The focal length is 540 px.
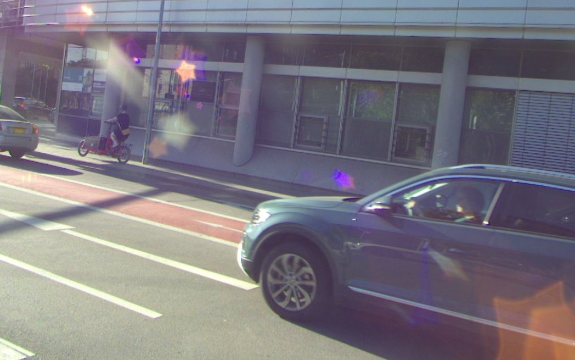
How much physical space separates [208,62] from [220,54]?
1.58 ft

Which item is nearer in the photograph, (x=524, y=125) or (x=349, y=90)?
(x=524, y=125)

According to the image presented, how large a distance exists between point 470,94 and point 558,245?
37.9 feet

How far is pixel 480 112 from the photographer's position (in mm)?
14762

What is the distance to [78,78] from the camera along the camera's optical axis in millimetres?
23051

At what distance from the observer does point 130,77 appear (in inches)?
793

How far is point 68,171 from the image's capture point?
552 inches

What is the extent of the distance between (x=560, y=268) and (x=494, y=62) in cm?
1156

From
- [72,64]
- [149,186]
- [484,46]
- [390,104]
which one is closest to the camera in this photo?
[149,186]

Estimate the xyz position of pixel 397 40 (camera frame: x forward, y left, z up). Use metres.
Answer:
(14.97, -3.00, 3.68)

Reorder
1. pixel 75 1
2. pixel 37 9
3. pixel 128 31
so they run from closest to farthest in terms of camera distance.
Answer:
pixel 128 31, pixel 75 1, pixel 37 9

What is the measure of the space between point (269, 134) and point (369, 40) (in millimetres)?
4229

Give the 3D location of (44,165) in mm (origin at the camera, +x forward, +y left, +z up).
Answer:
(14619, 6791, 373)

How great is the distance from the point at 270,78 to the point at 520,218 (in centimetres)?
1360

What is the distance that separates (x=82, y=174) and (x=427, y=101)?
31.4ft

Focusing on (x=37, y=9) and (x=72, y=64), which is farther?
(x=72, y=64)

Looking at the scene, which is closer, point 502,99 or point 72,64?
point 502,99

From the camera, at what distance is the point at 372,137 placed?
15803 mm

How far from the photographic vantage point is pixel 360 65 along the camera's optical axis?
15.9 metres

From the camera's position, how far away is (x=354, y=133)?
52.5 feet

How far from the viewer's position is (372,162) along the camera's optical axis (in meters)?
15.6

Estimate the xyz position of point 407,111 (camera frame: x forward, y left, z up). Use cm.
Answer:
(1556, -337, 189)

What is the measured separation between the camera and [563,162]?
541 inches
